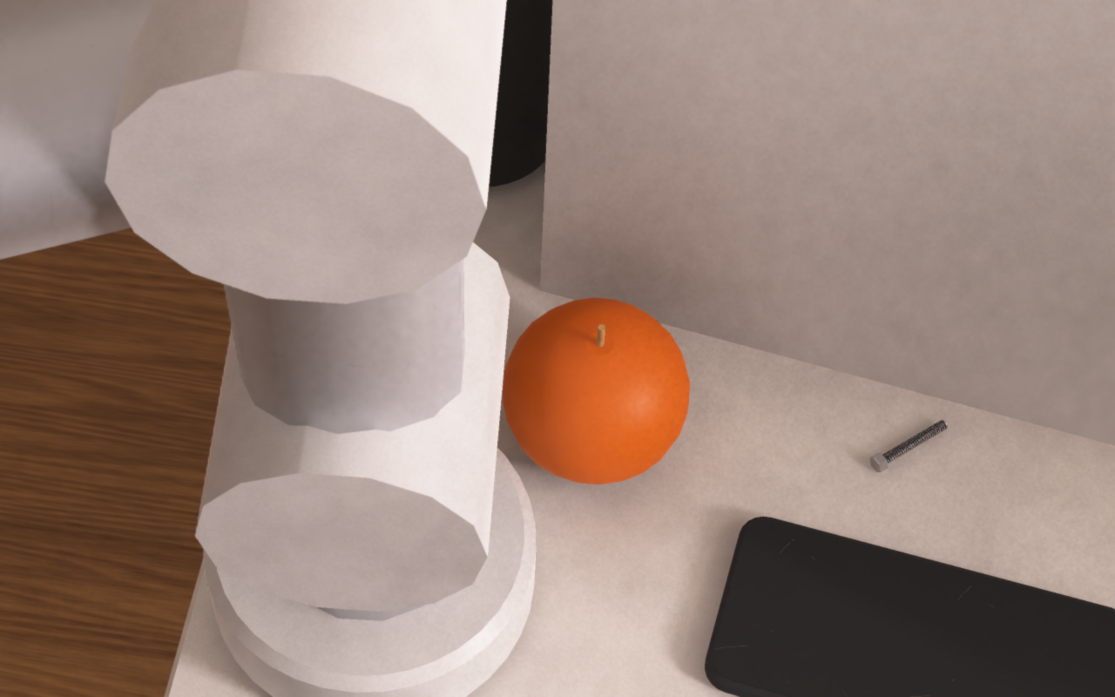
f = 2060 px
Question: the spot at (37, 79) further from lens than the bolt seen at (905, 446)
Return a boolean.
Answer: False

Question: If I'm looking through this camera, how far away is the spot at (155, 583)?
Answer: 160.0 cm

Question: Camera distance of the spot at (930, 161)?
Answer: 66.8 cm

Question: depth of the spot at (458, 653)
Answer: 67.3 cm

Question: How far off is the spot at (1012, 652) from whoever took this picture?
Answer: 70.8 cm

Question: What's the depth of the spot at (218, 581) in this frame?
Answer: 68.4 cm

